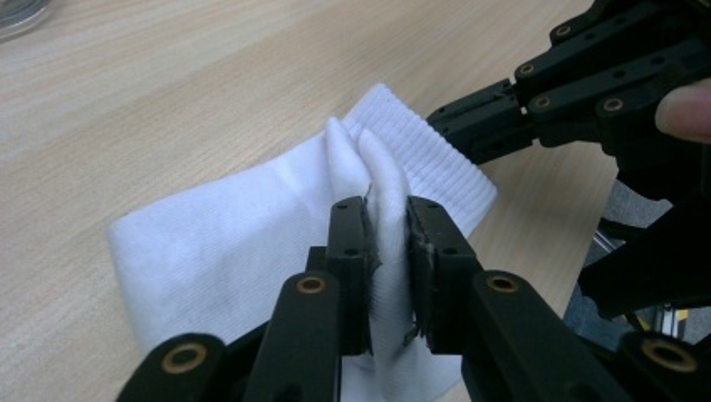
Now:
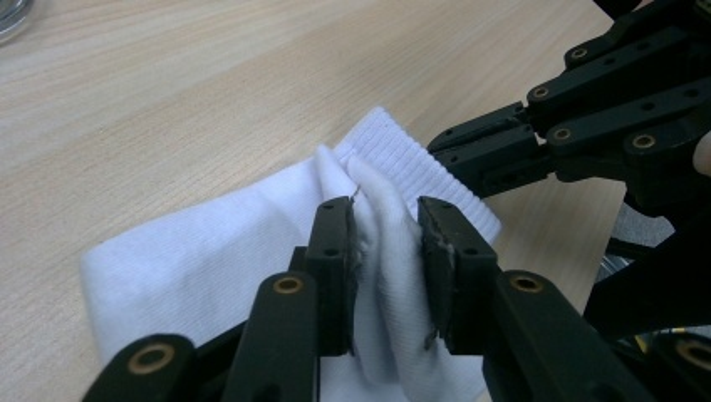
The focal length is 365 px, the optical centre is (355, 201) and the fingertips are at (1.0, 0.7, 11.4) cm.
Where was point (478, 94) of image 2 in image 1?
[475, 73]
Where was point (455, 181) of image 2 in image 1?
[453, 150]
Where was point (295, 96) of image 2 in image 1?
[301, 76]
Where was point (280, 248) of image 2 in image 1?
[292, 227]
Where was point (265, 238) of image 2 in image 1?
[278, 216]
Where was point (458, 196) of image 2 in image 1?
[456, 165]
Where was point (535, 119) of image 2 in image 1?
[522, 94]
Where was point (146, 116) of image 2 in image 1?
[163, 95]
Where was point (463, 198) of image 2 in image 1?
[461, 167]
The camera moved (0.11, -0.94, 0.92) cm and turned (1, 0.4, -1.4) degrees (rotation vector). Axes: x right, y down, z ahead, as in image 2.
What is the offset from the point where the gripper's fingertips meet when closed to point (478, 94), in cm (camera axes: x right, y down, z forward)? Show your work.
Match in image 1: (475, 73)
Lens distortion: small
Without the rotation = (475, 73) rotated by (-1, -0.4, 1.4) degrees = (474, 83)
Disparity in y = 83 - 94 = -11 px
Pixels from centre = 83 - 201 = -118 px
Depth = (focal length · move down - pixels from centre · move ahead) / disparity = (365 · (-0.94) - (-118) · 0.92) / (-11) = (-343.1 - (-108.56)) / (-11) = -234.54 / (-11) = 21.3 cm
Right of the camera = (x - centre x) · depth / focal length = (478 - 355) · 21.3 / 365 = 7.2 cm
Down from the camera = (y - centre y) · depth / focal length = (94 - 201) · 21.3 / 365 = -6.2 cm
From the fingertips = (right, down, depth) - fingertips = (7.2, -6.2, 21.3) - (1.0, 0.7, 11.4) = (6.2, -6.9, 9.9) cm
Between the fingers? no
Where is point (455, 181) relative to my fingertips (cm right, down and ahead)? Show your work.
Match in image 1: (453, 150)
Lens distortion: small
Without the rotation = (453, 150) rotated by (-1, -0.4, 1.4) degrees = (451, 159)
Disparity in y = 159 - 181 = -22 px
Pixels from centre = 159 - 201 = -42 px
Depth = (focal length · move down - pixels from centre · move ahead) / disparity = (365 · (-0.94) - (-42) · 0.92) / (-22) = (-343.1 - (-38.64)) / (-22) = -304.46 / (-22) = 13.8 cm
Right of the camera = (x - centre x) · depth / focal length = (455 - 355) · 13.8 / 365 = 3.8 cm
Down from the camera = (y - centre y) · depth / focal length = (181 - 201) · 13.8 / 365 = -0.8 cm
From the fingertips = (right, down, depth) - fingertips = (3.8, -0.8, 13.8) - (1.0, 0.7, 11.4) = (2.8, -1.5, 2.4) cm
Between the fingers? no
